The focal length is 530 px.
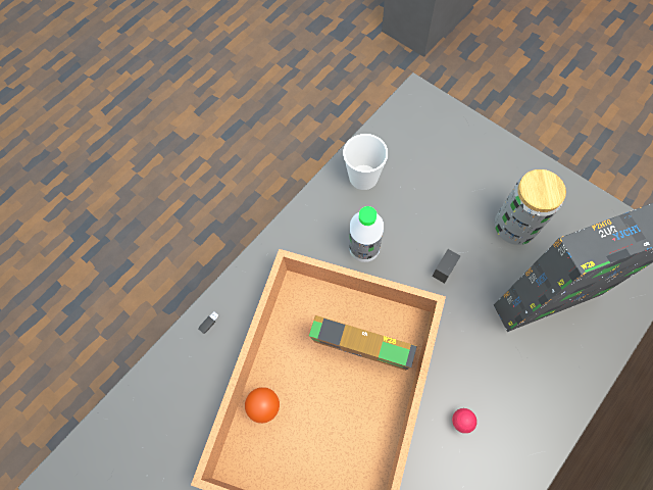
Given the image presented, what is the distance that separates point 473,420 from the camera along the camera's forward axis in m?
0.852

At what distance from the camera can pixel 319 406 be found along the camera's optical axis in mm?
899

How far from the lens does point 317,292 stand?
3.201 feet

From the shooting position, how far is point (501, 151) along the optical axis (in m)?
1.082

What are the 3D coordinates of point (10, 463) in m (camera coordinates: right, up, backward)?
(-0.961, -0.666, -1.602)

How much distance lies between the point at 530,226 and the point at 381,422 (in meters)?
0.424

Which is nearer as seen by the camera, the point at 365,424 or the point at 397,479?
the point at 397,479

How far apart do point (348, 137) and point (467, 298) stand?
1174 mm

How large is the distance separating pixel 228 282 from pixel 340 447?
35.8 centimetres

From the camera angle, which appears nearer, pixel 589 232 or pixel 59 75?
pixel 589 232

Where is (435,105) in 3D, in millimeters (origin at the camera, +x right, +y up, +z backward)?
(233, 299, -1129)

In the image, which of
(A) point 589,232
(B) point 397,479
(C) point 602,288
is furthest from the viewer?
(C) point 602,288

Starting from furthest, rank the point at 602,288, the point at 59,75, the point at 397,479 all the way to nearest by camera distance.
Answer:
the point at 59,75 → the point at 602,288 → the point at 397,479

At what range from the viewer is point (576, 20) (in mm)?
2194

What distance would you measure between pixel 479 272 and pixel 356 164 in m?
0.320

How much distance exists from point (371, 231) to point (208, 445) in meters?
0.429

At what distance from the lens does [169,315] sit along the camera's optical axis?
1.763m

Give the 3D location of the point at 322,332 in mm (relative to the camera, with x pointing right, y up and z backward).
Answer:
(-6, -140, -844)

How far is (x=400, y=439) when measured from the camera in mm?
853

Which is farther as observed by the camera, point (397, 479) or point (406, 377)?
point (406, 377)

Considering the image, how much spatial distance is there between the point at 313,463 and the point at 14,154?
1.795 meters

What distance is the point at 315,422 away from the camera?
35.02 inches

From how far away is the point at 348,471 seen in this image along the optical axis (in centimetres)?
85.9
